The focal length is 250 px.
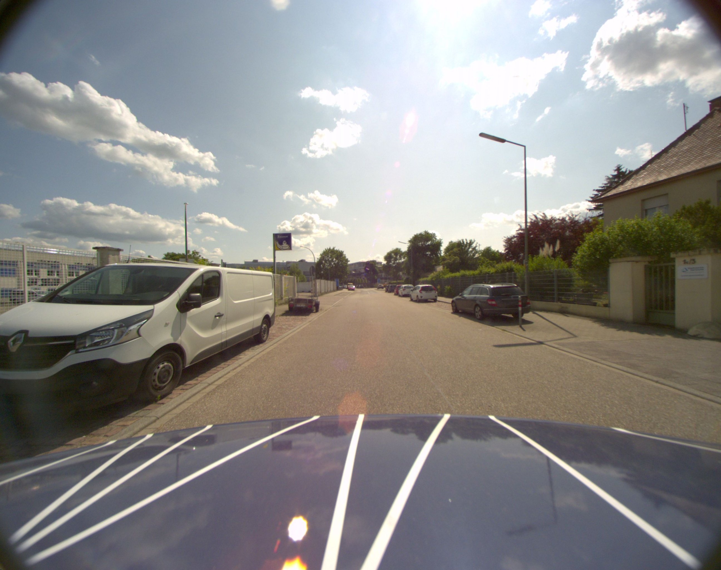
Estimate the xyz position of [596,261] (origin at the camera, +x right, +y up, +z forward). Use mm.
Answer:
(8426, 948, 9086)

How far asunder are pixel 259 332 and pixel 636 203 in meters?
23.4

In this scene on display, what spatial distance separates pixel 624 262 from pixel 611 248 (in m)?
0.82

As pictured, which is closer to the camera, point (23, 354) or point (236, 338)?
point (23, 354)

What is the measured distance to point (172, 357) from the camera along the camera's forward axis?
3.71 metres

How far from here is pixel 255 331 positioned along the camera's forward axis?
6281 mm

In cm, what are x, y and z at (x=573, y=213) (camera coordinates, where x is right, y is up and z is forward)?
(1655, 580, 1979)

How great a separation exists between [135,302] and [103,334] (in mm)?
2392

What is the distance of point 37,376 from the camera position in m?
2.60

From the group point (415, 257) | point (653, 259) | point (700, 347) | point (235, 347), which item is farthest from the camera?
point (415, 257)

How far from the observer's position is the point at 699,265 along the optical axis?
6.41m

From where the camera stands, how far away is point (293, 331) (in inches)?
374

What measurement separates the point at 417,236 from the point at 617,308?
3981 centimetres

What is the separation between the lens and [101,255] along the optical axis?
631 cm

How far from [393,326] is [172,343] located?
24.4ft

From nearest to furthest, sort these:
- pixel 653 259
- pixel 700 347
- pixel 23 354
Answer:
pixel 23 354, pixel 700 347, pixel 653 259

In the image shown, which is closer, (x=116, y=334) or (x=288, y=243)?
(x=116, y=334)

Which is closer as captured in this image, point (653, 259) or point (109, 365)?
point (109, 365)

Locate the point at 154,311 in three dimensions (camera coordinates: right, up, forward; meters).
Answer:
(-2.85, -0.33, 3.48)

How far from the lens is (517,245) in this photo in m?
20.7

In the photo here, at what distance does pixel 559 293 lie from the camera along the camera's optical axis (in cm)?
1295

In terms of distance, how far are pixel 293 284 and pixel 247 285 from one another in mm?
18394

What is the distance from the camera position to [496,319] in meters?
10.8
